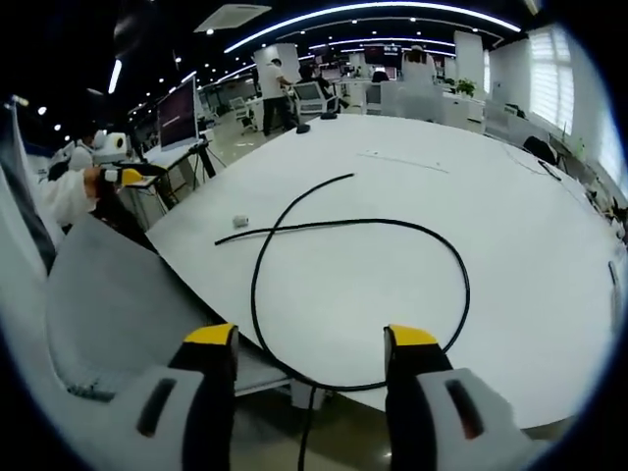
depth of the gland at (x=240, y=222)
(in centimetres) Round it.
Around 43 centimetres
Please determine how far apart point (x=195, y=209) and the gland at (x=240, y=222) are. (in centimetres) Round it.
Around 22 centimetres
depth from camera for point (x=359, y=197)
(in centimetres) Round it.
Around 44 centimetres
Does point (x=311, y=134) lie farther from the camera than point (x=418, y=156)?
Yes
Tell me the distance from the viewpoint to point (x=189, y=252). (in centimetres) Round it.
Around 40 centimetres
Depth estimate for point (x=432, y=231), please. (in centimetres) Round it.
Around 33 centimetres
Give me the depth of point (x=374, y=163). (in centimetres) Round it.
Around 55 centimetres
What depth does the camera see point (x=195, y=209) at in centimetres? Round it.
Around 53 centimetres
